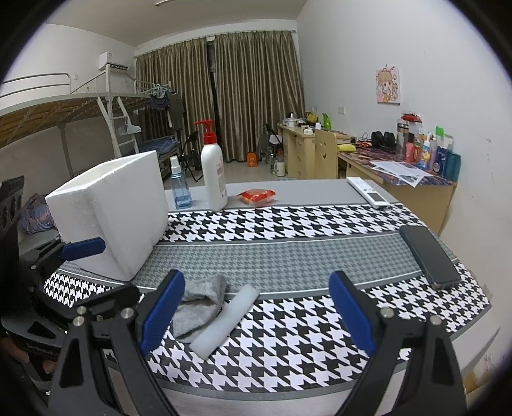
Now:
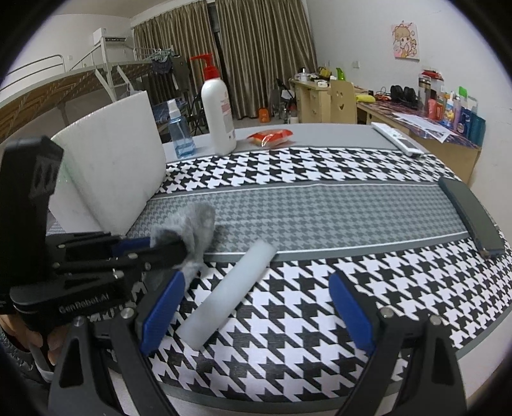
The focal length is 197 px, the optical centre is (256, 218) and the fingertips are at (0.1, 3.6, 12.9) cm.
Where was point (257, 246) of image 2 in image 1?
[245, 289]
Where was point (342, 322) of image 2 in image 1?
[305, 340]
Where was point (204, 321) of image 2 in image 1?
[208, 338]
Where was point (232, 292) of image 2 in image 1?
[228, 320]
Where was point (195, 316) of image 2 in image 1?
[202, 335]
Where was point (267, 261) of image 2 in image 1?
[253, 300]
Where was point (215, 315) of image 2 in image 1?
[217, 335]
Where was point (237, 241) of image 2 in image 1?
[230, 285]
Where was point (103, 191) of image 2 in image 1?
[122, 237]
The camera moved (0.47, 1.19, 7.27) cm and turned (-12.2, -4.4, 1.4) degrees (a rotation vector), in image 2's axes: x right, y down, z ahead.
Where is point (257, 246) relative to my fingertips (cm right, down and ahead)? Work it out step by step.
Same point in image 1: (245, 289)
Lens distortion: small
Without the rotation = (245, 289) rotated by (12.2, 4.4, -1.4) degrees = (262, 244)
Shift in x = 262 - 257 = 5 px, too small to triangulate
Depth by eye ≈ 16.7 cm
Right of the camera = (x - centre x) × depth / focal length = (257 - 256) × 16.7 / 197 = 0.1 cm
Down from the camera = (y - centre y) × depth / focal length = (246 - 218) × 16.7 / 197 = 2.4 cm
Offset = (right, down, depth) - fingertips = (0.1, 2.4, 16.7) - (0.1, 3.6, 12.9) = (0.0, -1.2, 3.8) cm
Is that point where the fingertips would close? no
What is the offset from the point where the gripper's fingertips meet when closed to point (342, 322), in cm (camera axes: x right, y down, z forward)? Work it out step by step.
Same point in image 1: (305, 340)
Lens distortion: too large to triangulate
Depth by eye ≈ 11.7 cm
Right of the camera ≈ 6.2 cm
Down from the camera ≈ 7.5 cm
Offset = (right, down, depth) - fingertips = (6.2, 7.5, 11.7) - (0.1, 3.6, 12.9) = (6.1, 3.9, -1.2) cm
Is that point where the fingertips would close? no
